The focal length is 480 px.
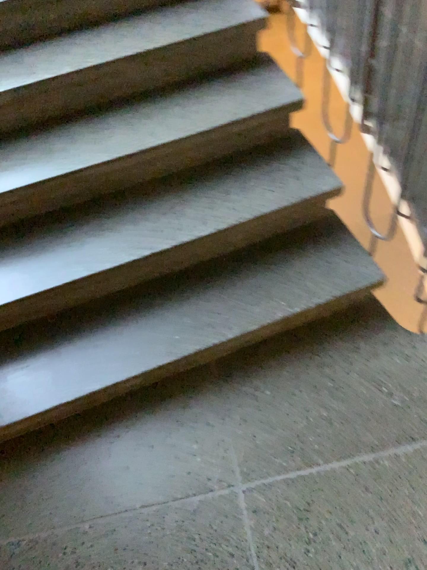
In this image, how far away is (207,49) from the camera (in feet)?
5.56

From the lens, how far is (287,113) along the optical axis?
162cm

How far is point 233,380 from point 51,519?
643mm

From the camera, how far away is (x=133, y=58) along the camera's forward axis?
163 cm

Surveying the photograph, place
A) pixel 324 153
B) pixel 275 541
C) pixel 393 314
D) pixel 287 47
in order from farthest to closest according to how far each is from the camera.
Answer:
pixel 287 47
pixel 324 153
pixel 393 314
pixel 275 541

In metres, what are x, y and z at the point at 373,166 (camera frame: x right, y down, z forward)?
(0.56, -0.39, 1.64)

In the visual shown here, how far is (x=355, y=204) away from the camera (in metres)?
1.54

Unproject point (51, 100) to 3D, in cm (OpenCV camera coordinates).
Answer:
(-56, -62, 166)

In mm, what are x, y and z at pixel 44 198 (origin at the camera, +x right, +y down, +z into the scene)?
(-566, -273, 1604)

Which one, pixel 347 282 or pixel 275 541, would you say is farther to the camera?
pixel 347 282

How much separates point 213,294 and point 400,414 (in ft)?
2.16

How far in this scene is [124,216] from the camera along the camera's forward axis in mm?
1604

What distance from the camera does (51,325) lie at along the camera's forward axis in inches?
61.7

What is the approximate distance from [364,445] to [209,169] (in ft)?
3.37

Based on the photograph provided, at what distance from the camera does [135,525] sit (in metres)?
1.28

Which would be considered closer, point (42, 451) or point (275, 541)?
point (275, 541)

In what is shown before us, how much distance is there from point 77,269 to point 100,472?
60 cm

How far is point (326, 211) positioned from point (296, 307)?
387mm

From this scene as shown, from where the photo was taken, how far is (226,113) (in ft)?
5.30

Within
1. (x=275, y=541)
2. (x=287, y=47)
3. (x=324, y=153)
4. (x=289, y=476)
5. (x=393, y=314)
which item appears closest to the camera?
(x=275, y=541)

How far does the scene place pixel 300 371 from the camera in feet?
4.88

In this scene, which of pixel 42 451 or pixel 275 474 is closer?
pixel 275 474

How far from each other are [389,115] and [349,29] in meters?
0.99
